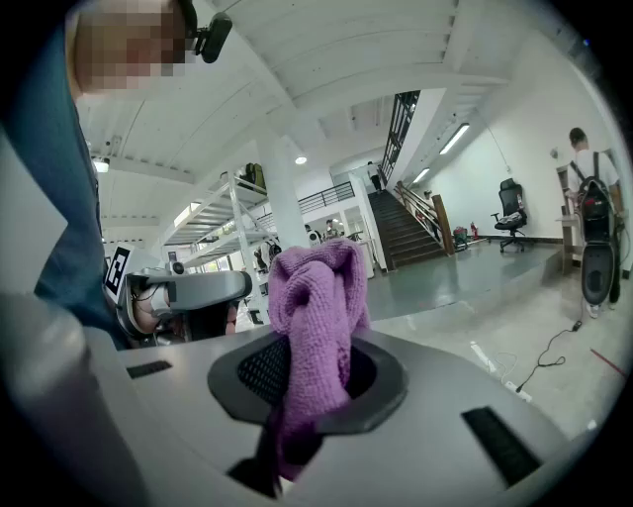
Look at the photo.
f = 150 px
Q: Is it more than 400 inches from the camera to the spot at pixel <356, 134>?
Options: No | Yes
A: No
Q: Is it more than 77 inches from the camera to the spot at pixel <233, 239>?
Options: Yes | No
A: No
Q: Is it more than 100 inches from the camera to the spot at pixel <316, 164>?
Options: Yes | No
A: Yes
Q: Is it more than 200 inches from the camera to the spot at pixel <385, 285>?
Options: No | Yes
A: No
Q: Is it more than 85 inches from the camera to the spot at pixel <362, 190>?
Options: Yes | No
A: Yes
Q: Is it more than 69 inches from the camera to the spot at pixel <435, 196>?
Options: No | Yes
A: Yes
